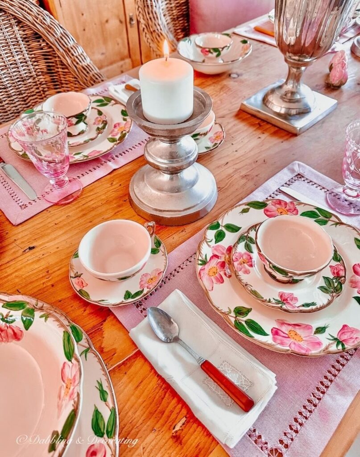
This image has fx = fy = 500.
**From the camera's point of view, is the silver spoon more than 0.25 meters away?**
Yes.

**At what distance from the camera does the clear glass goblet at pixel column 48, row 153 appear? [meters] Number only.**
0.778

**Give the depth of pixel column 320, row 114 relative to the camera. [meters] Number only.**
0.970

